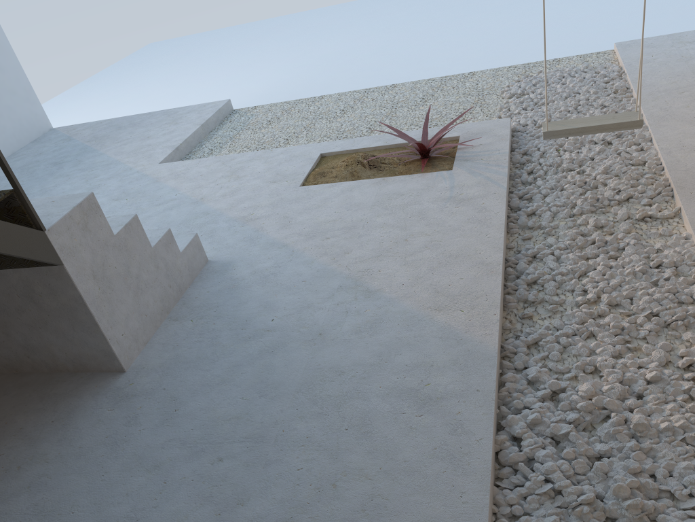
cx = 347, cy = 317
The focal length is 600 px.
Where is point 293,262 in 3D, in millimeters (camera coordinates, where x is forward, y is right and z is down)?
(3200, -288, -297)

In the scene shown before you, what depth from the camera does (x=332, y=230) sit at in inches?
134

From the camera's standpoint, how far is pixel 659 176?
330 cm

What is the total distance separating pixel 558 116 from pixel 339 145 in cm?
157

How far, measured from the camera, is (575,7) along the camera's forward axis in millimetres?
9185

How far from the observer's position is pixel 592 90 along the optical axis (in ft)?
14.5

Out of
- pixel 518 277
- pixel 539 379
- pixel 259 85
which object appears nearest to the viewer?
pixel 539 379

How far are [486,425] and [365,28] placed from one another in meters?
11.0

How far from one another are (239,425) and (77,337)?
921 millimetres

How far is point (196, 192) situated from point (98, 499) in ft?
8.85

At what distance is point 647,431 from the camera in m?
1.93

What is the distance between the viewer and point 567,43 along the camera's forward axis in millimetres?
7808

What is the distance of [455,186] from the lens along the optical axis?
11.5ft

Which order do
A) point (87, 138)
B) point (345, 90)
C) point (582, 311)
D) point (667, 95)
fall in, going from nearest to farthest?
point (582, 311) < point (667, 95) < point (87, 138) < point (345, 90)

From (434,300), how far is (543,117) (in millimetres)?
2359

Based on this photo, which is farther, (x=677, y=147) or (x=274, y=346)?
(x=677, y=147)

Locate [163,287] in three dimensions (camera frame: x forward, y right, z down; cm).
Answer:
(302, -92, -15)

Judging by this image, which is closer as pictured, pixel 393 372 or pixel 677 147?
pixel 393 372

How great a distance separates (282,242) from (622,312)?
5.98 feet

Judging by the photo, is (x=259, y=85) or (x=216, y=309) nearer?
(x=216, y=309)

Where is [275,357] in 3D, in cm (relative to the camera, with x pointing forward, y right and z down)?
(257, -31, 17)

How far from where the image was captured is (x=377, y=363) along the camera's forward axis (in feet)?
7.85

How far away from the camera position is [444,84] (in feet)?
17.9
